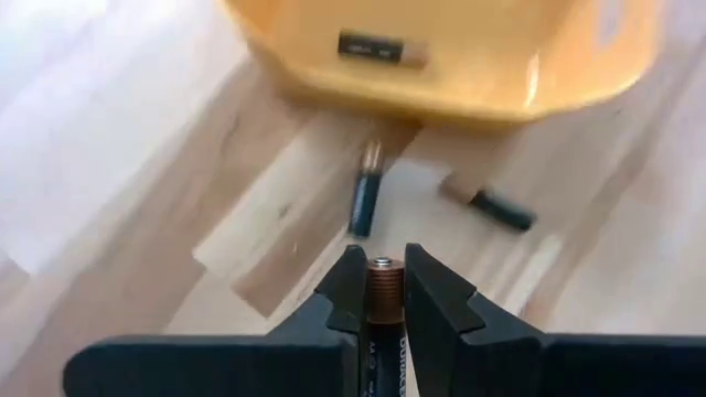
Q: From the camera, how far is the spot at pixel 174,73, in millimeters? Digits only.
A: 169
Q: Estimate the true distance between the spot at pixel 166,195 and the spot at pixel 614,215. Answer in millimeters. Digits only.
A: 214
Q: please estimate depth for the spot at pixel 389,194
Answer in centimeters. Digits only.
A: 16.8
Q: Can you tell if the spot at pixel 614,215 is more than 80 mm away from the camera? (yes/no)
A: yes
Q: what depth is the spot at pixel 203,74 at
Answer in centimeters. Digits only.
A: 17.0
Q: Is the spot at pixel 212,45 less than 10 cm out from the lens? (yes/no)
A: no
